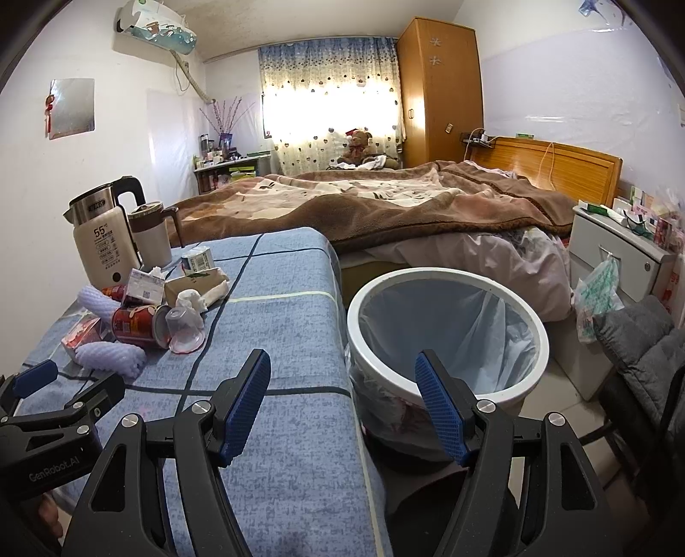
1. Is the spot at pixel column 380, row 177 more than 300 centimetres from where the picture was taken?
No
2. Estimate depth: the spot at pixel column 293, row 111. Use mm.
About 2342 millimetres
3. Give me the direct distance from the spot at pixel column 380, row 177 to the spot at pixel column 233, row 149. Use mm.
About 1714 millimetres
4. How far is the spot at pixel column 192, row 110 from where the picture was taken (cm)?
About 195 centimetres
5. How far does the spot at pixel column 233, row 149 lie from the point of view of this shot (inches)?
About 95 inches
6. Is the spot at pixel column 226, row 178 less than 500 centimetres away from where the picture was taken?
Yes
